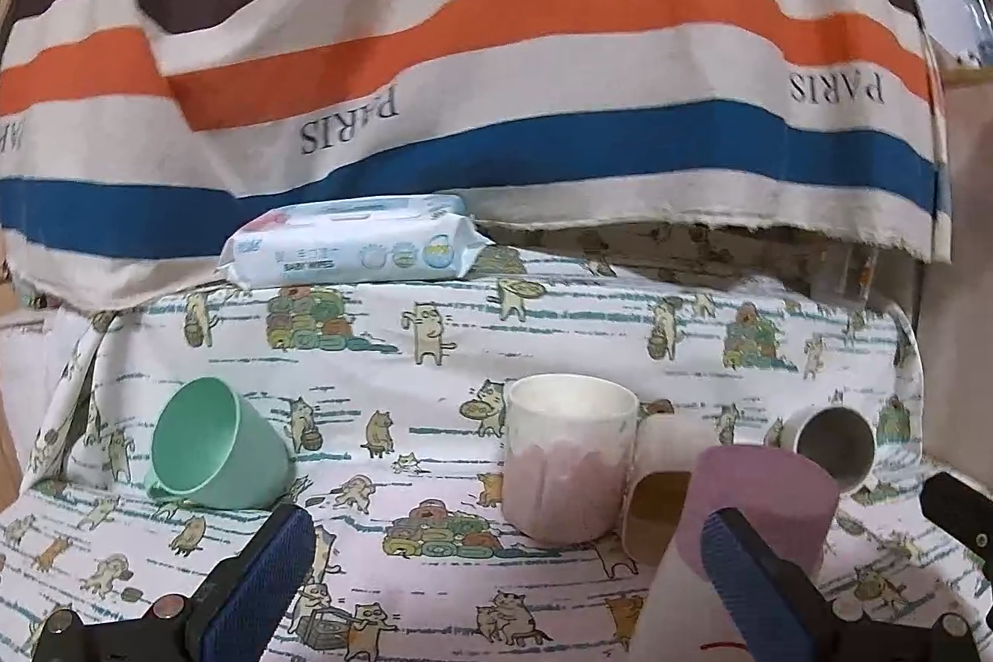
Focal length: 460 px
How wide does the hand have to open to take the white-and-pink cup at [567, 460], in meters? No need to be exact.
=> 0.08m
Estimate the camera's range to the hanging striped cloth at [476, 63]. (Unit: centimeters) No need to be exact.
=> 34cm
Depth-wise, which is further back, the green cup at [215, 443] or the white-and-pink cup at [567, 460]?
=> the green cup
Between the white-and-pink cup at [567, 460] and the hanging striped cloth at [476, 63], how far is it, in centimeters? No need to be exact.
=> 34cm
